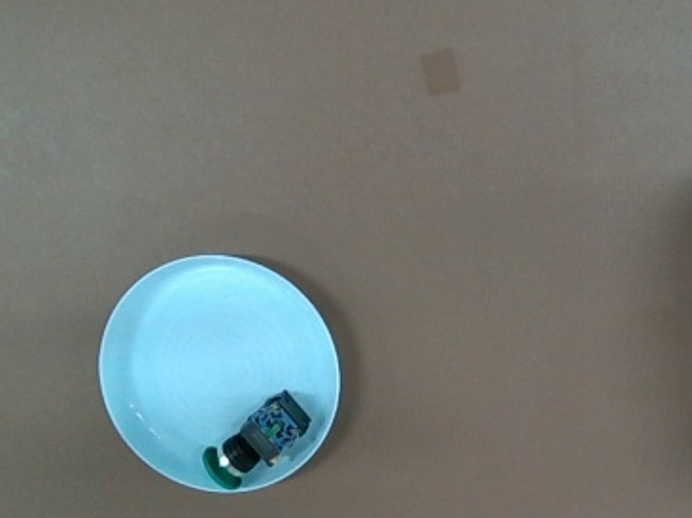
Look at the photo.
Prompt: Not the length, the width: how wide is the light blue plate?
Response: approx. 7.3 inches

